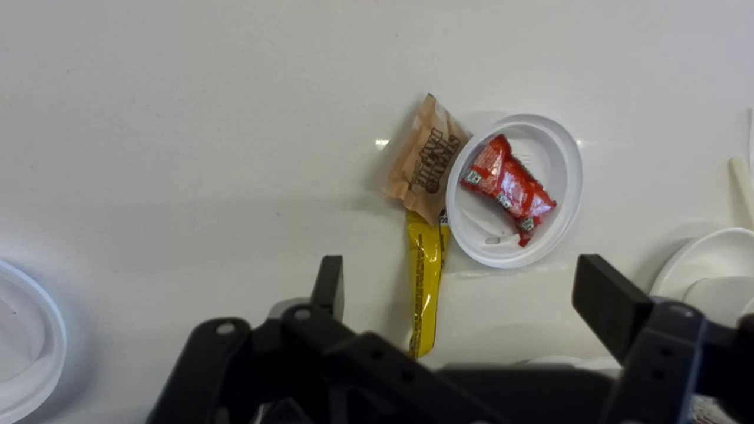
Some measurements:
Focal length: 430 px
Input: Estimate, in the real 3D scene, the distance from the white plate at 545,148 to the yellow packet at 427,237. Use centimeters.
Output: 9.0 centimeters
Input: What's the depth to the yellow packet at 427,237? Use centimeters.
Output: 24.8 centimeters
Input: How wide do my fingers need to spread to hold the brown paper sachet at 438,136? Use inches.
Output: 1.2 inches
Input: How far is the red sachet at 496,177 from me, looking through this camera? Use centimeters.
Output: 24.4 centimeters
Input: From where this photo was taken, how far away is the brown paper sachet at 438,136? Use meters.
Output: 0.239 meters
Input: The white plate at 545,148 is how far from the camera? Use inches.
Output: 10.2 inches
